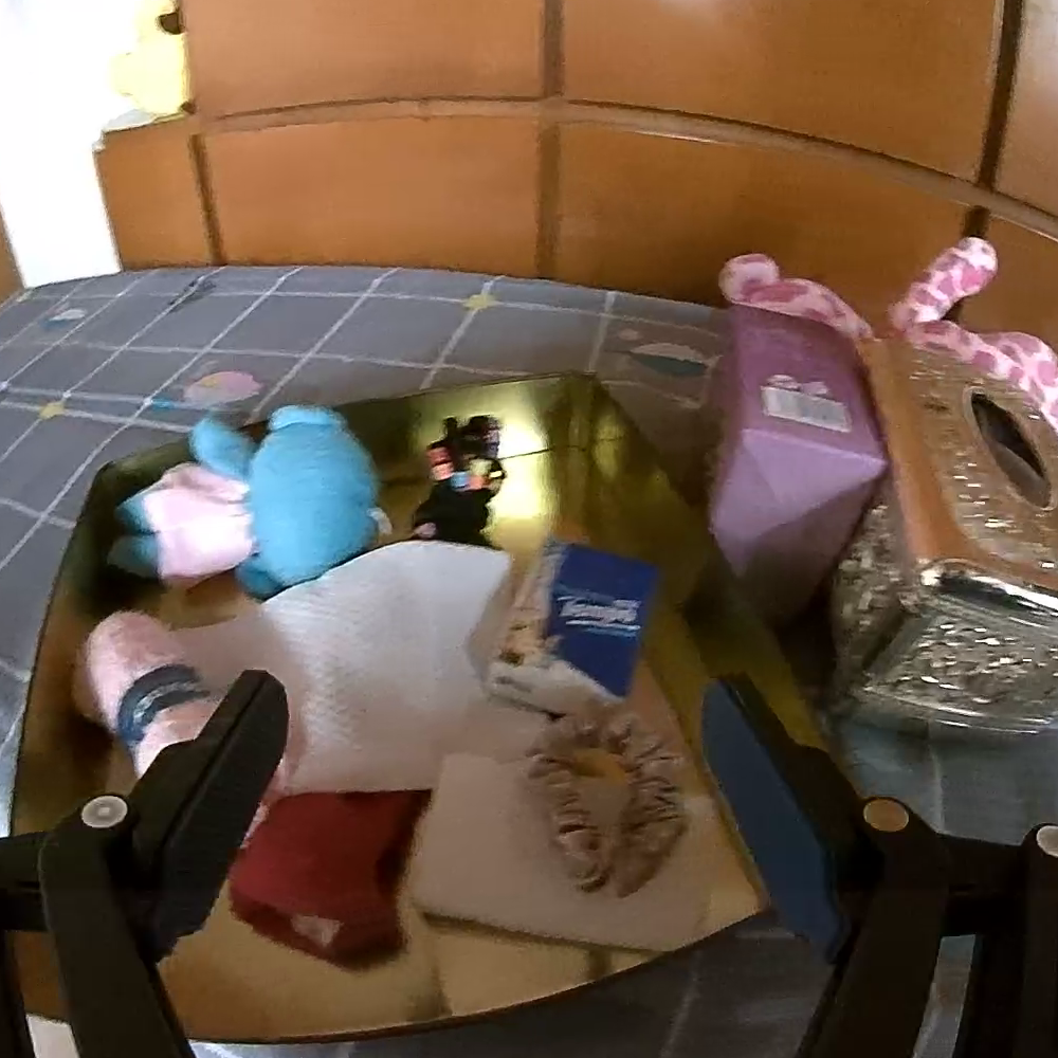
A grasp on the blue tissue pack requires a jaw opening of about 5.3 cm.
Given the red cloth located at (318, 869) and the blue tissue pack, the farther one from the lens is the blue tissue pack.
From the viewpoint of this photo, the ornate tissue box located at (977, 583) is 17.1 cm away.
